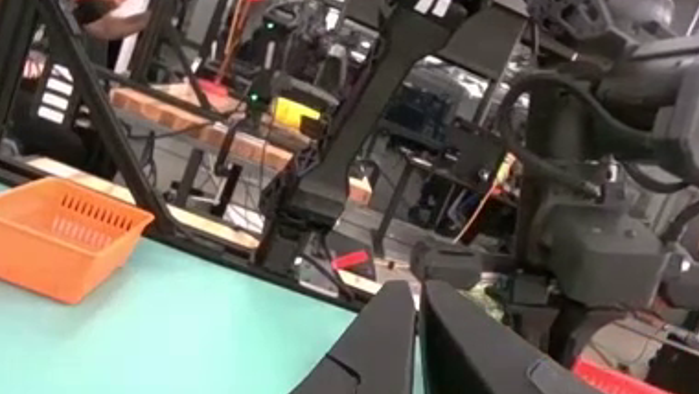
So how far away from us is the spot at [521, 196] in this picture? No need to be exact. Depth: 0.37 m.
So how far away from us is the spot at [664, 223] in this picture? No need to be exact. Depth: 0.34 m.
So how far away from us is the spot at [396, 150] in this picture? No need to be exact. Depth: 3.71 m.
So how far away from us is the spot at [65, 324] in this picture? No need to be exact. Depth: 0.47 m.
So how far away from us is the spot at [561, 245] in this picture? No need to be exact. Depth: 0.33 m.
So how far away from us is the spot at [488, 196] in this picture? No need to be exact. Depth: 3.63 m.
